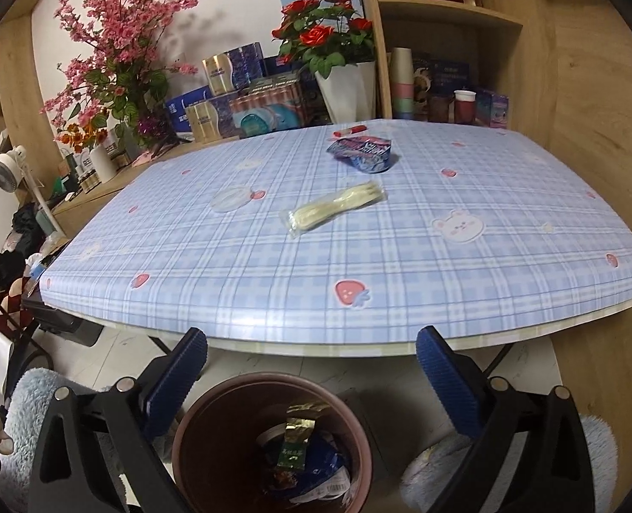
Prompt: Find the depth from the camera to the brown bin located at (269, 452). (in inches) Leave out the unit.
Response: 15.3

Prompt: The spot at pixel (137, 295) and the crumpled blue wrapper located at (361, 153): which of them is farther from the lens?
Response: crumpled blue wrapper located at (361, 153)

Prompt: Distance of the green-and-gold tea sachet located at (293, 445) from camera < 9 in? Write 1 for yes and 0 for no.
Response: 0

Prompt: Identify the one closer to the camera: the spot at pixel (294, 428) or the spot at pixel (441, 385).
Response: spot at pixel (441, 385)

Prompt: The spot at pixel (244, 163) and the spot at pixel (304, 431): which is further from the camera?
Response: spot at pixel (244, 163)

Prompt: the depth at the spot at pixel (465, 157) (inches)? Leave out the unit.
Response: 15.8

